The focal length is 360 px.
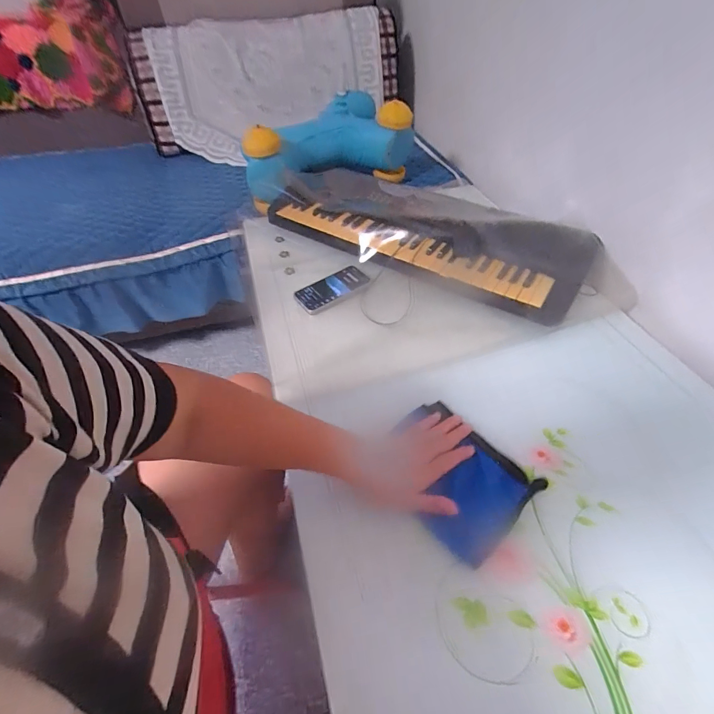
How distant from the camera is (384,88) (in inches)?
58.93

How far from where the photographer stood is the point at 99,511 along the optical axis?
0.22 meters

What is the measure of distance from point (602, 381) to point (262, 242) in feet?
2.61

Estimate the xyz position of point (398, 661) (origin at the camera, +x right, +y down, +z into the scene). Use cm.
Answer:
(4.6, 34.0, 39.9)

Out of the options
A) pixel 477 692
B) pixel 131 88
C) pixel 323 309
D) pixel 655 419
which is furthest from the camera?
pixel 131 88

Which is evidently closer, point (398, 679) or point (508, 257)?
point (398, 679)

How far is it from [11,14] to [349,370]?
1.63m

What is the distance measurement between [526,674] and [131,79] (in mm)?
1729

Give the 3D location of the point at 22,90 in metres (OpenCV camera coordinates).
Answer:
(-1.104, -0.880, 1.163)

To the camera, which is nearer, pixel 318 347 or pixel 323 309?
pixel 318 347

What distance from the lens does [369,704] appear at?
14.86 inches

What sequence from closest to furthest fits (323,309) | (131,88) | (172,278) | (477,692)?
(477,692), (323,309), (172,278), (131,88)

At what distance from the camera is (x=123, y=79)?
45.68 inches

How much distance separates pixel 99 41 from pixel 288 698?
72.61 inches

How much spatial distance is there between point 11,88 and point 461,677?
1.91 metres

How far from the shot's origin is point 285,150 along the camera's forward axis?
3.302 feet

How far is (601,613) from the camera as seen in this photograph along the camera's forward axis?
0.40 meters

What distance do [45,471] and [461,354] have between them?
0.56 meters

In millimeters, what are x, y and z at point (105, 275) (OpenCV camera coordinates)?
(-713, -234, 1001)

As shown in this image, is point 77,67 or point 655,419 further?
point 77,67

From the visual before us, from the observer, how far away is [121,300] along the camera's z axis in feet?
3.45

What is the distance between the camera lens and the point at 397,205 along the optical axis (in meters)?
0.89

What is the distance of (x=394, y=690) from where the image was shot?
1.262 feet
